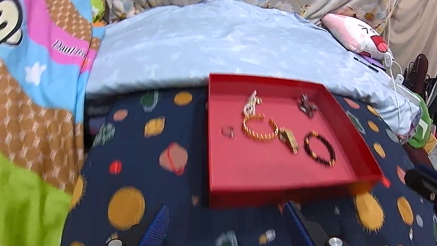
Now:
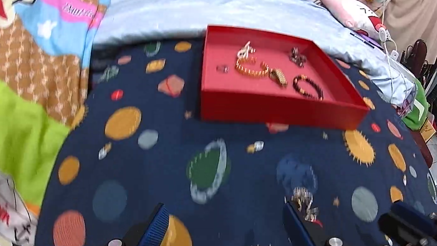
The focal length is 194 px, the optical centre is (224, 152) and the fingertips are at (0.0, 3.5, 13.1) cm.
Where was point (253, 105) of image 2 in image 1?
[265, 196]
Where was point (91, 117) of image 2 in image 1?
[90, 194]
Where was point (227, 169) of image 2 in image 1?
out of view
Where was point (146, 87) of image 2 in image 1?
[146, 159]
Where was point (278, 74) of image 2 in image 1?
[289, 136]
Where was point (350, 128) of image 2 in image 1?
[361, 192]
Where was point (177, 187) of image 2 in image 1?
out of view
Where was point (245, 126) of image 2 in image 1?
[256, 210]
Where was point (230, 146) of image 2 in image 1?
[241, 238]
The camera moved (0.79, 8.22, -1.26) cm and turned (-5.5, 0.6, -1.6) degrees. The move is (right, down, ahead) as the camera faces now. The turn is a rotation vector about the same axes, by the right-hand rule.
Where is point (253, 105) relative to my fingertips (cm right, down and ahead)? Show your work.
In image 1: (265, 196)
Lens distortion: small
Corrected for the turn = (265, 196) rotated by (5.5, -0.6, 1.6) degrees = (261, 178)
Shift in y = 178 - 105 = 73 px
Pixels from centre = 178 - 152 = 26 px
Depth = (focal length × move down - pixels from centre × move ahead) / shift = (194 × 8.22 - 26 × (-1.26)) / 73 = (1594.68 - (-32.76)) / 73 = 1627.44 / 73 = 22.3 cm
Right of the camera = (x - centre x) × depth / focal length = (253 - 224) × 22.3 / 194 = 3.3 cm
Down from the camera = (y - centre y) × depth / focal length = (105 - 152) × 22.3 / 194 = -5.4 cm
From the fingertips = (right, down, depth) - fingertips = (3.3, -5.4, 22.3) - (0.0, 3.5, 13.1) = (3.3, -8.9, 9.2) cm
Would closing now pinch that exact spot? no
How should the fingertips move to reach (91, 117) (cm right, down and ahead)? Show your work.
In image 1: (90, 194)
Lens distortion: too large to triangulate
Depth ≈ 22.8 cm
Right of the camera ≈ -19.1 cm
Down from the camera ≈ -5.1 cm
From the fingertips = (right, down, depth) - fingertips = (-19.1, -5.1, 22.8) - (0.0, 3.5, 13.1) = (-19.1, -8.6, 9.7) cm
Would closing now pinch that exact spot? no
